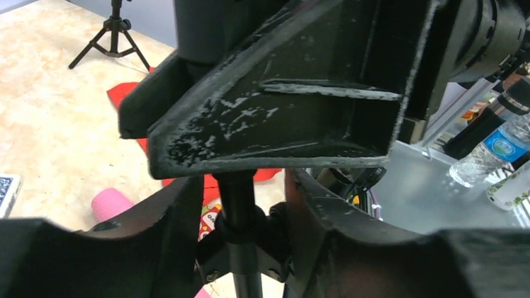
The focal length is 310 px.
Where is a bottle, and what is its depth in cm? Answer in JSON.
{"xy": [514, 139], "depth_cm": 63.5}
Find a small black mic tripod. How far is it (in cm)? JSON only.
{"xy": [117, 25], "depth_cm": 58.9}
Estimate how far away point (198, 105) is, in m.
0.077
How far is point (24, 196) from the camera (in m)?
0.396
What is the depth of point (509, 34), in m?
0.153
